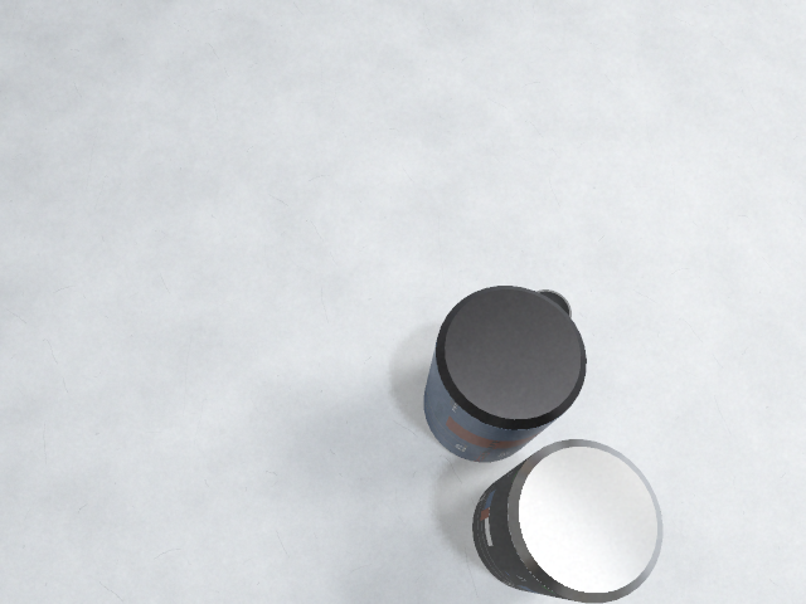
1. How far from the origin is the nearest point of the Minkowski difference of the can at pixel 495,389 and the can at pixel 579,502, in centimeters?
1.0 cm.
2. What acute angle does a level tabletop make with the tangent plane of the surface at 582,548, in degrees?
0°.
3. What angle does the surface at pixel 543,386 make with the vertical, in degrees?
90°.
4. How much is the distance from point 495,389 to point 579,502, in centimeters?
6.1 cm.
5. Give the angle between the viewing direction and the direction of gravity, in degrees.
23°.
